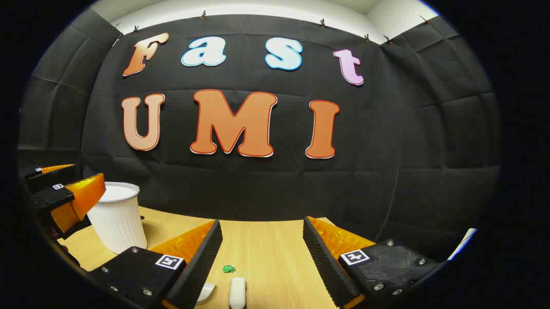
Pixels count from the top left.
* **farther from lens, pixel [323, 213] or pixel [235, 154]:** Pixel [323, 213].
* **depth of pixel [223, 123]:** 62.7 cm.
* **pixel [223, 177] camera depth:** 66.5 cm.
